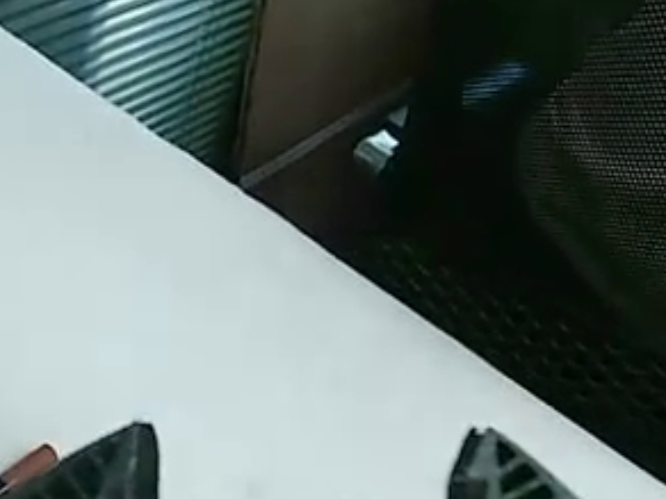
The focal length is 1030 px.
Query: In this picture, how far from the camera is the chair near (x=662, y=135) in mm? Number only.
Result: 613
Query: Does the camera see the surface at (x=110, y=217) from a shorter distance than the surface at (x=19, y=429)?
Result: No.
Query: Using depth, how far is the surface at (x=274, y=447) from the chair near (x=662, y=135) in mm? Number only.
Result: 313
